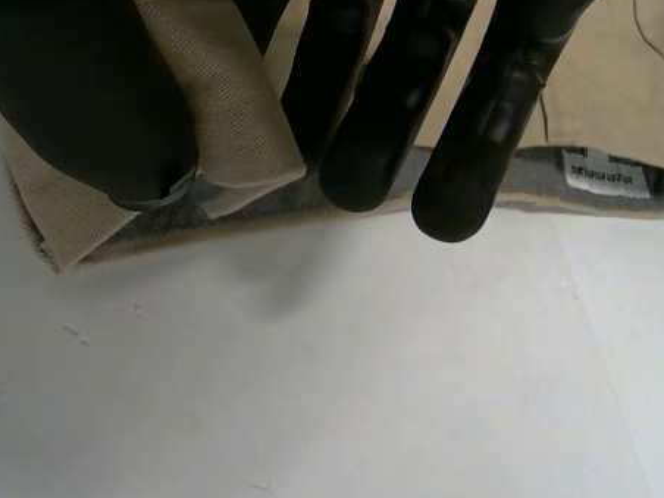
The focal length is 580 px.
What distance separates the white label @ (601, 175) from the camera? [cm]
The camera is 28.8cm from the white label @ (601, 175).
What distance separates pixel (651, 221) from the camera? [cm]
The camera is 30.8cm from pixel (651, 221).
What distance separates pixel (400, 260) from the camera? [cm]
The camera is 20.1cm from pixel (400, 260).
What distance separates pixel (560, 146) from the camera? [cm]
The camera is 27.0cm from pixel (560, 146).
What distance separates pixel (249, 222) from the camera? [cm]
The camera is 16.8cm from pixel (249, 222).
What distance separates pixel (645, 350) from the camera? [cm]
The camera is 27.6cm from pixel (645, 350).
